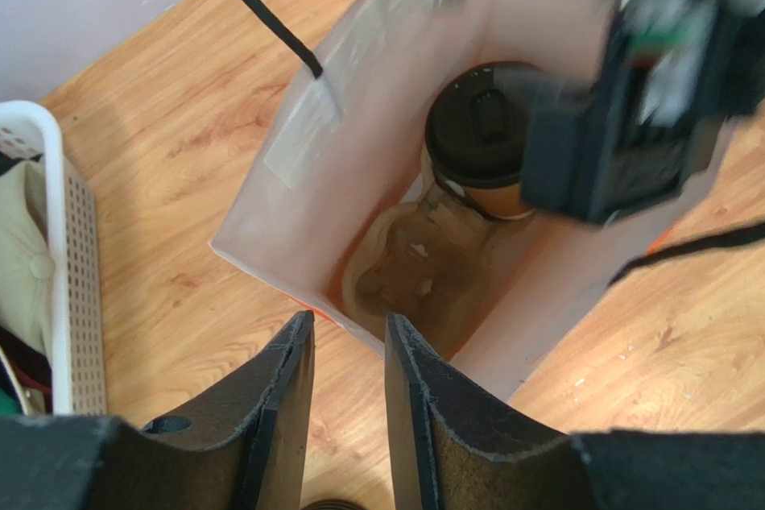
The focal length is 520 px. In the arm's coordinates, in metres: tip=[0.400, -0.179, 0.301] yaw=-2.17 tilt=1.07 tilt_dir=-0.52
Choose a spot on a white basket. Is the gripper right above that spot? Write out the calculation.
White basket: pixel (16, 125)
Going straight down, the gripper lands at: (401, 349)
Error right in the picture ≈ -0.288 m
Error up in the picture ≈ 0.164 m
Picture right, in the arm's axes = (cos(yaw), sin(yaw)) = (cos(-2.17), sin(-2.17)) = (-0.564, -0.826)
Picture up, in the arm's axes = (-sin(yaw), cos(yaw)) = (0.826, -0.564)
Move = error right × picture right + error up × picture up = -0.288 × (-0.564, -0.826) + 0.164 × (0.826, -0.564) = (0.298, 0.145) m
Target = tip + move = (0.400, -0.179) + (0.298, 0.145) = (0.698, -0.034) m
Distance to move = √(0.298² + 0.145²) = 0.331 m
Lined up (within 0.02 m)? 0.331 ≥ 0.02, so no
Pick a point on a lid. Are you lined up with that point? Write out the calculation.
Lid: pixel (477, 121)
Going straight down, the gripper lands at: (401, 349)
Error right in the picture ≈ 0.055 m
Error up in the picture ≈ 0.138 m
Picture right, in the arm's axes = (cos(yaw), sin(yaw)) = (cos(-2.17), sin(-2.17)) = (-0.564, -0.826)
Picture up, in the arm's axes = (-sin(yaw), cos(yaw)) = (0.826, -0.564)
Move = error right × picture right + error up × picture up = 0.055 × (-0.564, -0.826) + 0.138 × (0.826, -0.564) = (0.083, -0.123) m
Target = tip + move = (0.400, -0.179) + (0.083, -0.123) = (0.483, -0.302) m
Distance to move = √(0.083² + (-0.123)²) = 0.148 m
Lined up (within 0.02 m)? 0.148 ≥ 0.02, so no
